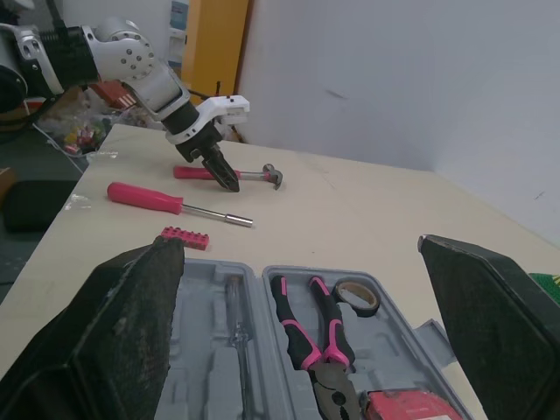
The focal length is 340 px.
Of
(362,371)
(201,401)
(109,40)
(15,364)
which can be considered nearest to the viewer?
(15,364)

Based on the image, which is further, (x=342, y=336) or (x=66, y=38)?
(x=66, y=38)

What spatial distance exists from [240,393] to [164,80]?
1.131 ft

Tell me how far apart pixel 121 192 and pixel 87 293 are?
0.361 metres

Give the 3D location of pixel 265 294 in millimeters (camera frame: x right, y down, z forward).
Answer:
(-13, 69, 288)

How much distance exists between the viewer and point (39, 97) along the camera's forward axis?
0.357 meters

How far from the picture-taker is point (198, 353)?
0.746 ft

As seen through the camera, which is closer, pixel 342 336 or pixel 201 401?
pixel 201 401

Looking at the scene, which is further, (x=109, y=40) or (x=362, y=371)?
(x=109, y=40)

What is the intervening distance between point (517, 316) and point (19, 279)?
31.3cm

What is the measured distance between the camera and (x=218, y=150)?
1.542ft

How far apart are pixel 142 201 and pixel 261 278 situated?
0.181 m

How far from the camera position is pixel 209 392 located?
19.9 centimetres

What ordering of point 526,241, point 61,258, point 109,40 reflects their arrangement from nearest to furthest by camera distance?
point 61,258
point 109,40
point 526,241

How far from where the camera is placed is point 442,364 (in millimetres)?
257

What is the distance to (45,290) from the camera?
0.834ft

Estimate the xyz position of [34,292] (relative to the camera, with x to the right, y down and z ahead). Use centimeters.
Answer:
(-18.1, 6.0, 25.1)

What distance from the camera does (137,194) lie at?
0.393m

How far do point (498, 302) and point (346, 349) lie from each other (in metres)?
0.205

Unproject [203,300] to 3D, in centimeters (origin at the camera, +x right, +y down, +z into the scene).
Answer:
(-6.2, 7.0, 27.3)

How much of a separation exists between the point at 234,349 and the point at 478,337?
0.610ft

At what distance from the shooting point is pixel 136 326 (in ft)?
0.212

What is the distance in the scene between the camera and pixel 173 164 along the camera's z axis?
20.87 inches
